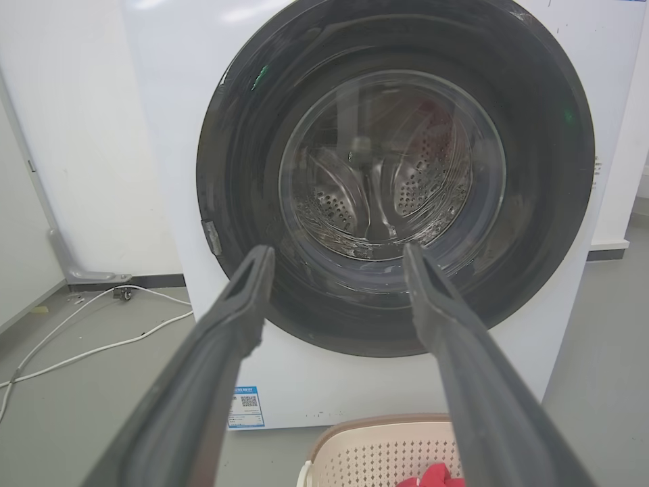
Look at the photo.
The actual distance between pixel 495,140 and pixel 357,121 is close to 18.1 cm.
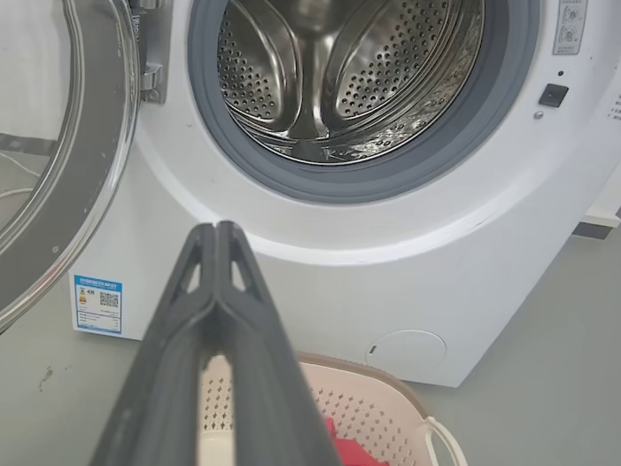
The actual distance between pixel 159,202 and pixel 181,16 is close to 21.1 cm.
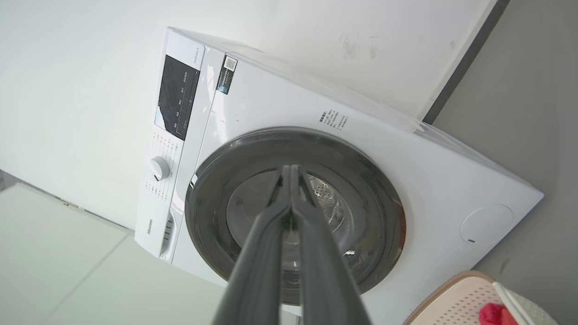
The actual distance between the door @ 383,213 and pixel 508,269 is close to 33.2 cm.
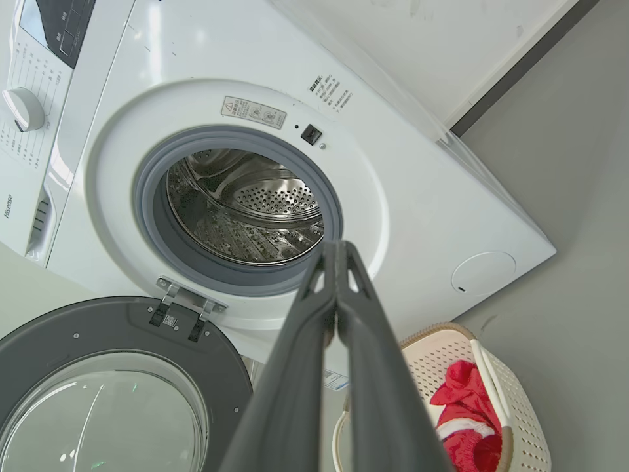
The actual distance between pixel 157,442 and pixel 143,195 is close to 41.5 cm.
